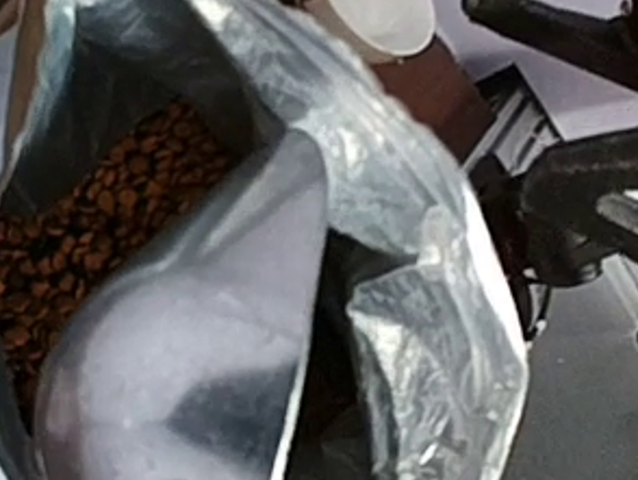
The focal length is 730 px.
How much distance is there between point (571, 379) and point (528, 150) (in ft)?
0.73

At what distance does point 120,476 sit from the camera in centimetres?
9.0

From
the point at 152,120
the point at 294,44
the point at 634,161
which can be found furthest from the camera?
the point at 152,120

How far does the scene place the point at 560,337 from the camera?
2.158 feet

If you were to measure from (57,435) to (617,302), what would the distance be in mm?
735

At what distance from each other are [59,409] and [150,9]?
0.383 ft

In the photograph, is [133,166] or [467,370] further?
[133,166]

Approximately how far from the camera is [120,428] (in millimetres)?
91

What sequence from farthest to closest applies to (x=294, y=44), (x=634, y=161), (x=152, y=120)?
(x=152, y=120)
(x=294, y=44)
(x=634, y=161)

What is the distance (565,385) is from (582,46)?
51.6 cm

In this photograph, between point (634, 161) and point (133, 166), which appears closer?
point (634, 161)

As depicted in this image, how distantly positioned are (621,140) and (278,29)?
7.5 cm

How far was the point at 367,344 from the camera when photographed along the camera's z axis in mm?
176

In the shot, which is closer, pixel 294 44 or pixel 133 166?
pixel 294 44

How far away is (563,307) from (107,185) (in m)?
0.51

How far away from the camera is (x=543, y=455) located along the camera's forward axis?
23.85 inches

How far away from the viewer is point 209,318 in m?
0.10

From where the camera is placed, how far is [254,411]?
9.3cm

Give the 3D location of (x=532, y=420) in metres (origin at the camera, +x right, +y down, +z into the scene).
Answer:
(0.188, 0.155, 0.607)

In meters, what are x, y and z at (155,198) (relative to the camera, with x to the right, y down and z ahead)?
(-0.063, -0.016, 0.278)

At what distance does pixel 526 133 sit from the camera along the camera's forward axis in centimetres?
70.3

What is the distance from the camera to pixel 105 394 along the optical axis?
0.302 feet

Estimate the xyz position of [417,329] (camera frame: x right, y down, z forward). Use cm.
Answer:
(2.4, 2.1, 17.4)
